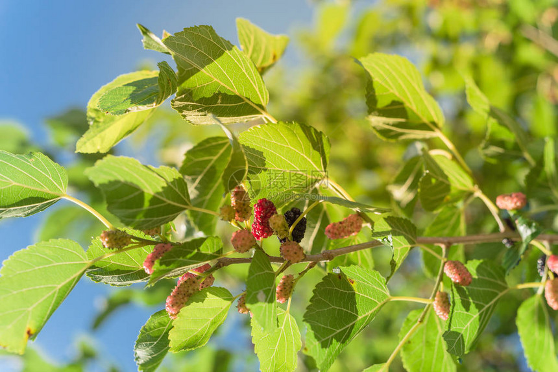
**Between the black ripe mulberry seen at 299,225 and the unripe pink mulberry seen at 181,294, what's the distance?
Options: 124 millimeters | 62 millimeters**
62 millimeters

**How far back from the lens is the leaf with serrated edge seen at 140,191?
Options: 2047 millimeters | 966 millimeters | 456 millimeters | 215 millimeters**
215 millimeters

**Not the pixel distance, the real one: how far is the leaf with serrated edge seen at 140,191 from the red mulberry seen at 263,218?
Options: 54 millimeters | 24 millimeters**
54 millimeters

